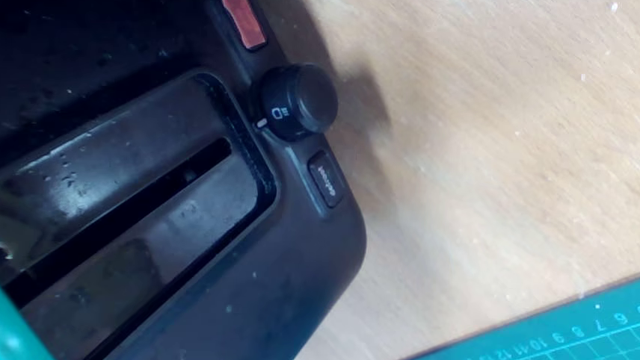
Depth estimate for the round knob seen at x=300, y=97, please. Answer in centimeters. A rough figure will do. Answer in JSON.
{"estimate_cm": 25}
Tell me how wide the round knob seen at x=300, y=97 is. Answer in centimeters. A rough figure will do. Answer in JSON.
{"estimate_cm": 4}
